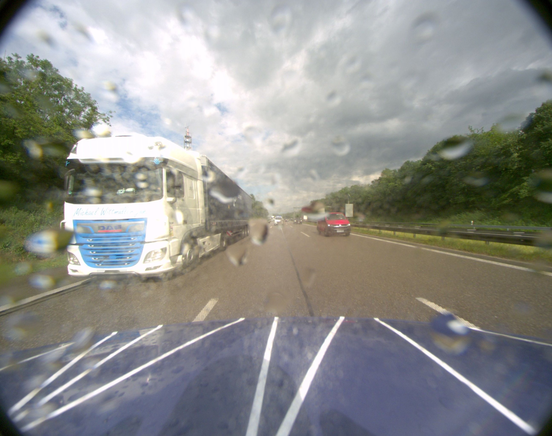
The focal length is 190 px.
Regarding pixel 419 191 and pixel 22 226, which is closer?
pixel 22 226

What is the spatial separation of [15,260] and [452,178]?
53202 mm

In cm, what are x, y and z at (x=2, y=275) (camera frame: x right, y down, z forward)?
(-1058, 214, 748)

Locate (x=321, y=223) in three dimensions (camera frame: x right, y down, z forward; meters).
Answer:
(3.91, 0.24, 17.10)

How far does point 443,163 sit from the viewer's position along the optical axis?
39958 mm

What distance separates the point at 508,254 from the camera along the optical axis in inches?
261

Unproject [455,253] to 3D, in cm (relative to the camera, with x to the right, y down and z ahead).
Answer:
(739, 138, 804)

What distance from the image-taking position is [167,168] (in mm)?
4943

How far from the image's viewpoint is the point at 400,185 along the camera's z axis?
55325 mm

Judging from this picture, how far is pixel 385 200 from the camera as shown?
6315cm

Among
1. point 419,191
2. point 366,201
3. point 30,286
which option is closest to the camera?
point 30,286

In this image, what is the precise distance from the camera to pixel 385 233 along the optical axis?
16.2m

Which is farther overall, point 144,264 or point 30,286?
point 30,286

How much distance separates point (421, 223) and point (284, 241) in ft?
141

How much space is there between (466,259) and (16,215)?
2190 centimetres

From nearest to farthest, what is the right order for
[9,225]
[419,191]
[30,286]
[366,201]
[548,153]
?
1. [30,286]
2. [9,225]
3. [548,153]
4. [419,191]
5. [366,201]

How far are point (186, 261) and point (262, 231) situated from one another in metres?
19.2

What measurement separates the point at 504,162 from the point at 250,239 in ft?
136

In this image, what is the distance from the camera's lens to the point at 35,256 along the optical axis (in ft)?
30.1

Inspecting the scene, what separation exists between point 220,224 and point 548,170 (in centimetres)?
4576

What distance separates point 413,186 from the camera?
53796 mm

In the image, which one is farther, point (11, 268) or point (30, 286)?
point (11, 268)

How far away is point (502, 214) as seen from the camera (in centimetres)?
2915
